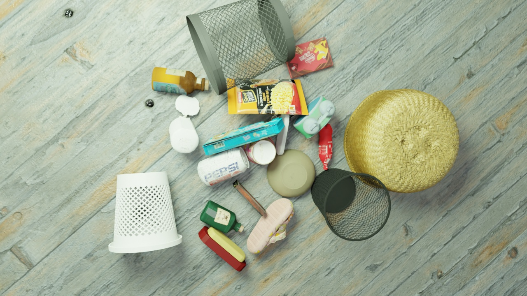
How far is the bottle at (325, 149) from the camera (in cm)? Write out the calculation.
Opposite edges: (326, 124), (326, 170)
Physical size across the view ≈ 14.1 cm
Size in pixels = 170 − 124 = 46 px
Focal length ≈ 380 px
Distance from the camera = focal length × physical size / size in pixels = 380 × 14.1 / 46 = 116.5 cm
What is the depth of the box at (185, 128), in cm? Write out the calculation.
Opposite edges: (185, 95), (183, 153)
Physical size across the view ≈ 16.6 cm
Size in pixels = √((185 − 183)² + (153 − 95)²) = 58 px
Distance from the camera = focal length × physical size / size in pixels = 380 × 16.6 / 58 = 108.8 cm
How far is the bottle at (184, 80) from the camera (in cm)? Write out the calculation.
Opposite edges: (151, 78), (209, 85)
Physical size across the view ≈ 16.5 cm
Size in pixels = √((209 − 151)² + (85 − 78)²) = 58 px
Distance from the camera = focal length × physical size / size in pixels = 380 × 16.5 / 58 = 108.1 cm
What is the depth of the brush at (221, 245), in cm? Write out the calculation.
Opposite edges: (201, 228), (246, 265)
Physical size across the view ≈ 17.2 cm
Size in pixels = √((246 − 201)² + (265 − 228)²) = 58 px
Distance from the camera = focal length × physical size / size in pixels = 380 × 17.2 / 58 = 112.7 cm
